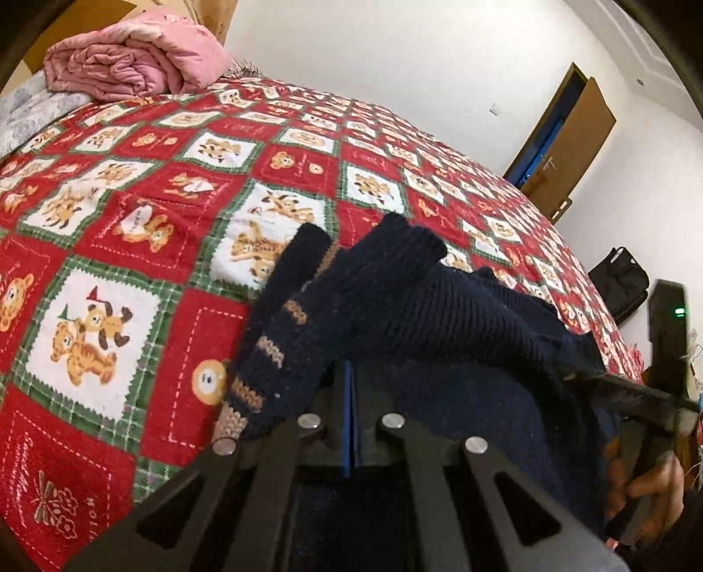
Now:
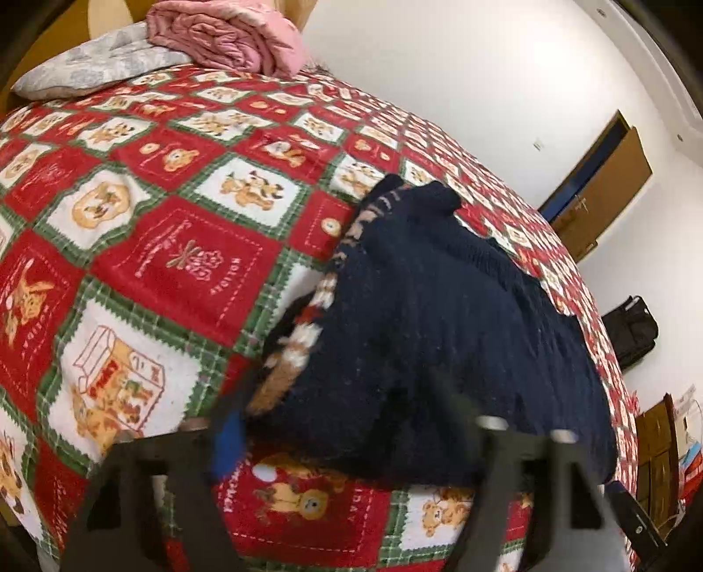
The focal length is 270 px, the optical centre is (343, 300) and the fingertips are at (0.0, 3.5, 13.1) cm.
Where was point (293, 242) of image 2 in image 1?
[149, 447]
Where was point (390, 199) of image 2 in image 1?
[302, 311]
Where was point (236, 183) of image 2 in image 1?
[69, 331]
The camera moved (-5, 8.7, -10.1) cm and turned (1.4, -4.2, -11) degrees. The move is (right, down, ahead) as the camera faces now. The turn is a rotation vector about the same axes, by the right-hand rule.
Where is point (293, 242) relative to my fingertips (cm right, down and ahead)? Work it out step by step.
Match in image 1: (149, 447)
Lens distortion: too large to triangulate
Depth ≈ 18.3 cm
Right of the camera = (x - centre x) * depth / focal length = (293 - 343) * 18.3 / 270 = -3.4 cm
Down from the camera = (y - centre y) * depth / focal length = (242 - 300) * 18.3 / 270 = -3.9 cm
From the fingertips = (right, down, depth) - fingertips = (-3.4, -3.9, 18.3) - (0.0, 3.5, 13.1) = (-3.4, -7.4, 5.2) cm
Between the fingers? no
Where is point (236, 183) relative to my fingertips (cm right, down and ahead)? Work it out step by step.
Match in image 1: (69, 331)
Lens distortion: too large to triangulate
Depth ≈ 19.5 cm
Right of the camera ≈ -8.9 cm
Down from the camera ≈ -9.6 cm
From the fingertips = (right, down, depth) - fingertips = (-8.9, -9.6, 19.5) - (0.0, 3.5, 13.1) = (-8.9, -13.1, 6.4) cm
Between the fingers? no
